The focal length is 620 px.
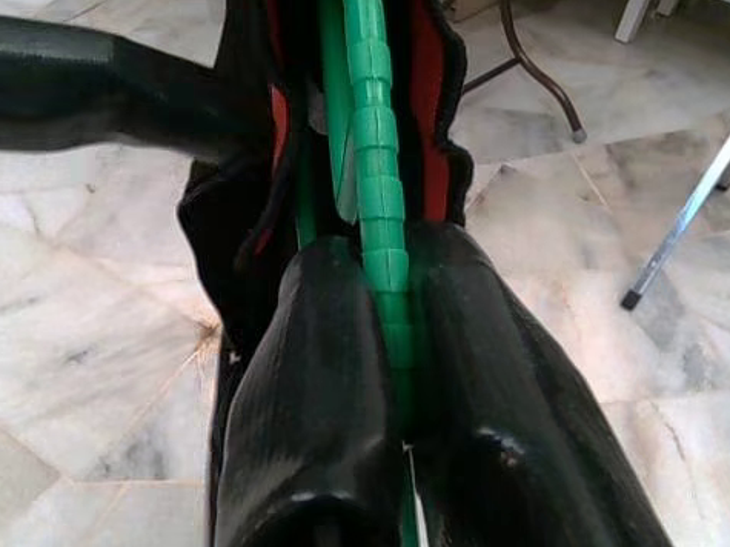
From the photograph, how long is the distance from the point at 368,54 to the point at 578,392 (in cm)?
5.2

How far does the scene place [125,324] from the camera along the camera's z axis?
1.008m

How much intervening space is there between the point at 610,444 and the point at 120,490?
2.898 ft

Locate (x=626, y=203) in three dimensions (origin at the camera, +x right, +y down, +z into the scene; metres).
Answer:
(0.517, -0.137, 1.283)

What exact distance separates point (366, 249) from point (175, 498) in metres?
0.849

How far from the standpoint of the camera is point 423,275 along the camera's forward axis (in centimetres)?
7.4

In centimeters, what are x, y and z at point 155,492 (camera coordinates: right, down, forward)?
(-28.7, 30.2, 82.8)

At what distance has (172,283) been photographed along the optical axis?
3.525 feet

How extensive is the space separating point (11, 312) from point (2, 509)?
34.8cm

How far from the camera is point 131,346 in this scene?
98.1 centimetres

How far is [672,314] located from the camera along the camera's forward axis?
3.591 ft

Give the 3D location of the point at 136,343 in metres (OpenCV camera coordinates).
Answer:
(-0.373, 0.114, 0.986)

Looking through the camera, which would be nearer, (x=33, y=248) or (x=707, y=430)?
(x=707, y=430)

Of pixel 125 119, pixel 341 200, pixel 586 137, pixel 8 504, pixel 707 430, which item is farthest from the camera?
pixel 586 137

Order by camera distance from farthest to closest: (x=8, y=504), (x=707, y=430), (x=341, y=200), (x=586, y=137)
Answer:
(x=586, y=137), (x=707, y=430), (x=8, y=504), (x=341, y=200)

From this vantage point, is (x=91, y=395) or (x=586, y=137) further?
(x=586, y=137)

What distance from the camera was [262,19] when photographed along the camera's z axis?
0.354ft

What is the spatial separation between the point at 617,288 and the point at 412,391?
1.146 m

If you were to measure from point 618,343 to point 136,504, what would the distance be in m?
0.786

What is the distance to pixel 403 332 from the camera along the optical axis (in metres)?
0.072

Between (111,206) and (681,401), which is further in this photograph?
(111,206)

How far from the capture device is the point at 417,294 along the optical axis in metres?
0.073

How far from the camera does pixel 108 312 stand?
1022mm
